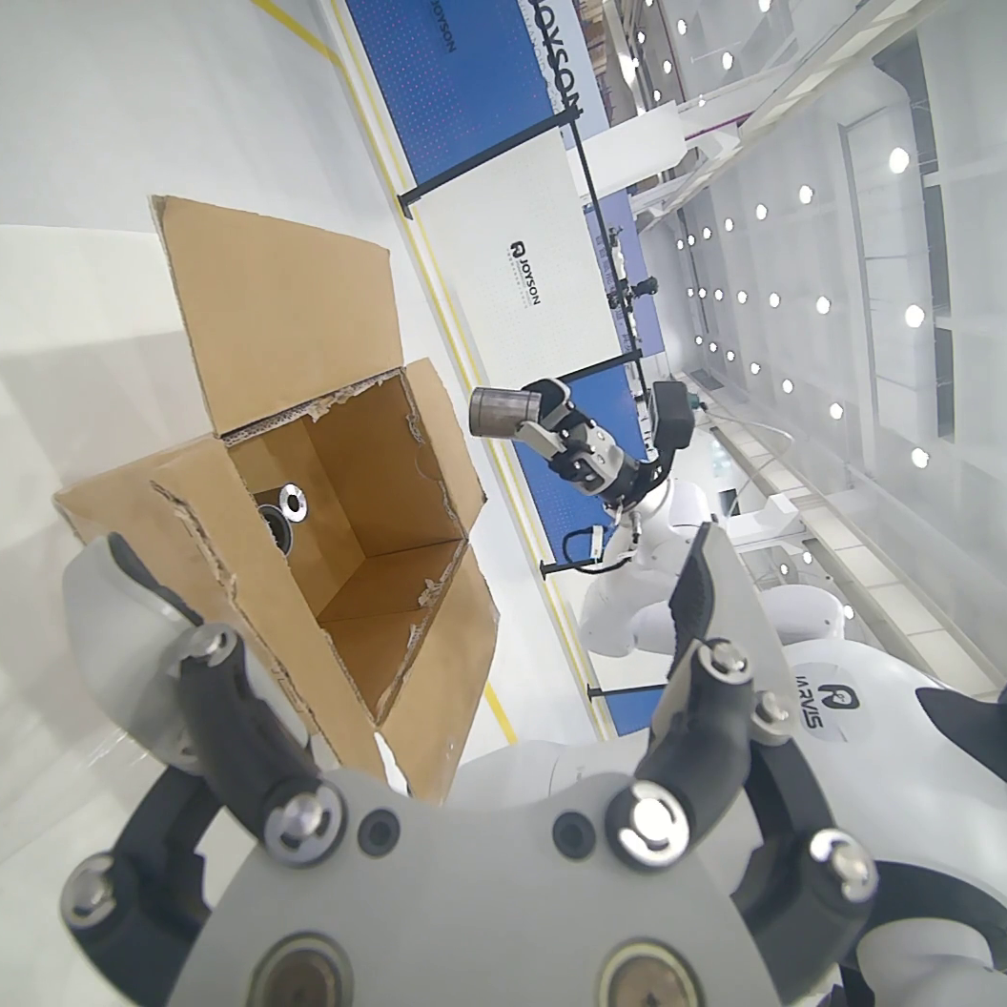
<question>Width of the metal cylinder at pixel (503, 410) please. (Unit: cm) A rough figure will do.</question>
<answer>7 centimeters</answer>
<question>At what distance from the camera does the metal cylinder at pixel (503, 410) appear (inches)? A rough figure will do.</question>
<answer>18 inches</answer>
